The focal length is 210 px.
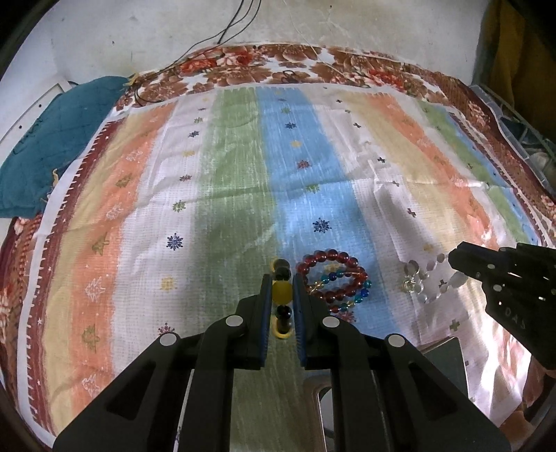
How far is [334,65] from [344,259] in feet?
2.313

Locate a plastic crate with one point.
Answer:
(521,132)

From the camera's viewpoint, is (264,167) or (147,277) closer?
(147,277)

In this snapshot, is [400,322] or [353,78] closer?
[400,322]

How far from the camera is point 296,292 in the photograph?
0.108 m

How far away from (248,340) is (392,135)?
0.471 meters

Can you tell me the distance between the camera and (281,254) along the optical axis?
0.802 ft

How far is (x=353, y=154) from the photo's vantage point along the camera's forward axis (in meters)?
0.337

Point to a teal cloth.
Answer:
[59, 139]

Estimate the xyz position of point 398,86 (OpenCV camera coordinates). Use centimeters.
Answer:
(42.3, -52.1, 55.9)

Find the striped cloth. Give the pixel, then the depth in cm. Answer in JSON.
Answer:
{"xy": [243, 174], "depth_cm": 31.0}

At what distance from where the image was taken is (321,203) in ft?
0.921

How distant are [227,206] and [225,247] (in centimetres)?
6.1

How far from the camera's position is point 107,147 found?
369 mm

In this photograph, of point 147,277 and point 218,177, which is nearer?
point 147,277

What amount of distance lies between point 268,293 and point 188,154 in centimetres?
32.1

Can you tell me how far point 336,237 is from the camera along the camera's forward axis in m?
0.255

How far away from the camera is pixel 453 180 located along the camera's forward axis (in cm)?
32.5

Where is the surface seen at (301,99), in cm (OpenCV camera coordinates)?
(4.7, -31.5, 44.9)

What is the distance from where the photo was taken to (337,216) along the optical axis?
10.75 inches
